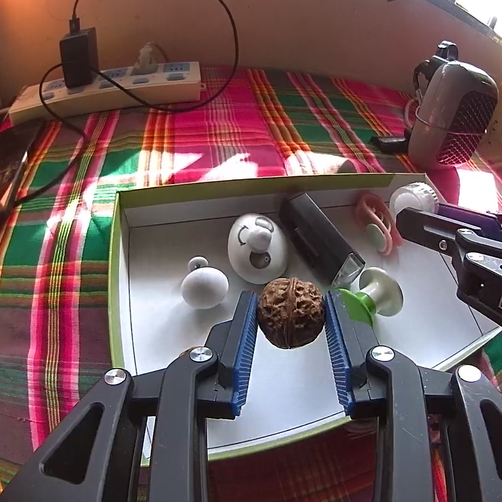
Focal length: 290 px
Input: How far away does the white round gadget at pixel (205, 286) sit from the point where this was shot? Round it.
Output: Somewhere near 14 cm.
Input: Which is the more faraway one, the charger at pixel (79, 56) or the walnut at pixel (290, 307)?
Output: The charger sits farther back.
